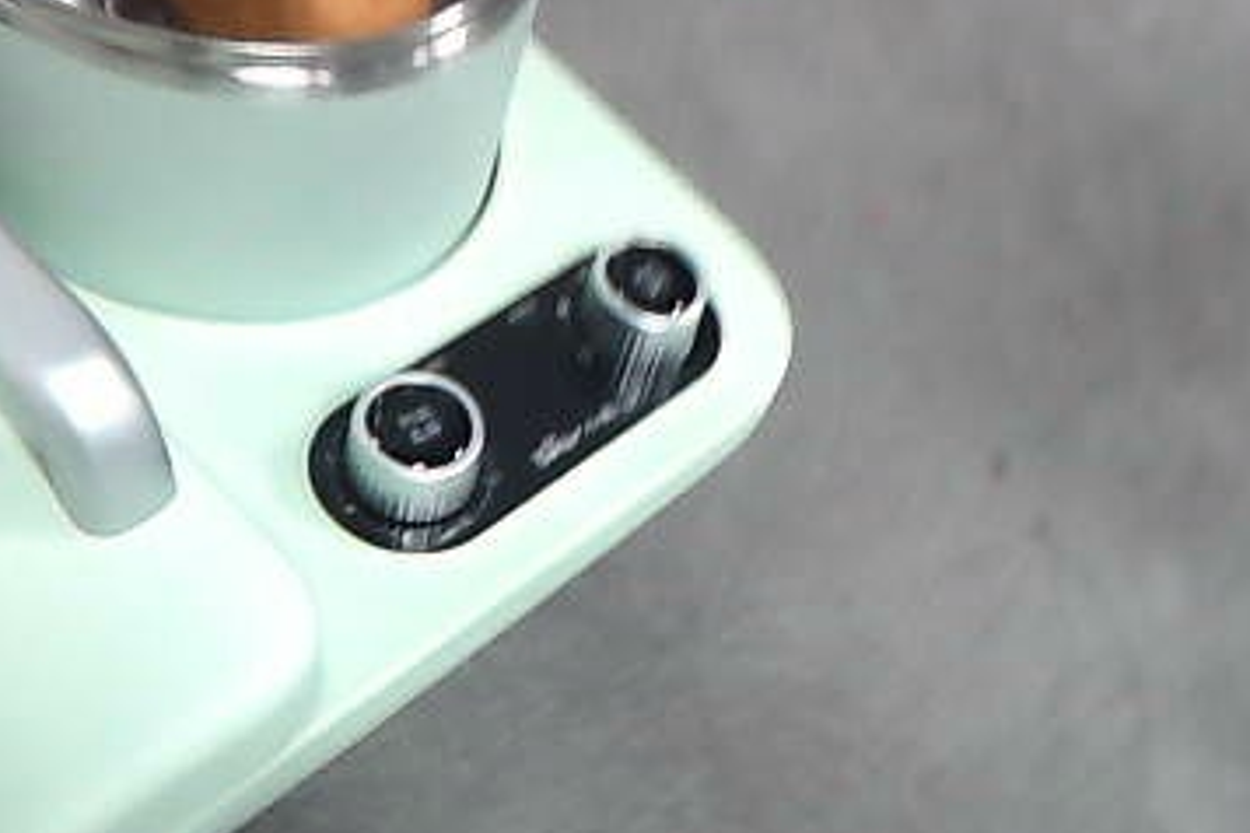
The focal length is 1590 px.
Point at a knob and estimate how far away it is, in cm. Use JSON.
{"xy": [421, 428], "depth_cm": 39.4}
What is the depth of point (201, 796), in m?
0.346
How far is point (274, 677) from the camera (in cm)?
34.3
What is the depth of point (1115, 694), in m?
0.507
